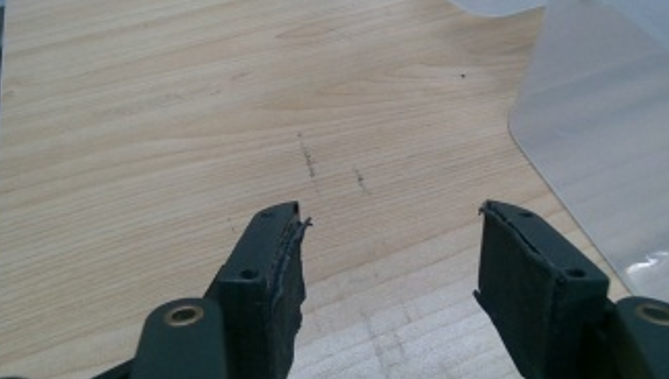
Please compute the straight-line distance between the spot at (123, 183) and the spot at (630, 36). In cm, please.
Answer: 21.7
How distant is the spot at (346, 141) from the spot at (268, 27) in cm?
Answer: 10.4
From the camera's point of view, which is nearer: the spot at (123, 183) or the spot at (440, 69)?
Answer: spot at (123, 183)
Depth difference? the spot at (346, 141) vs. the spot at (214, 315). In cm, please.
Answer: 16.1
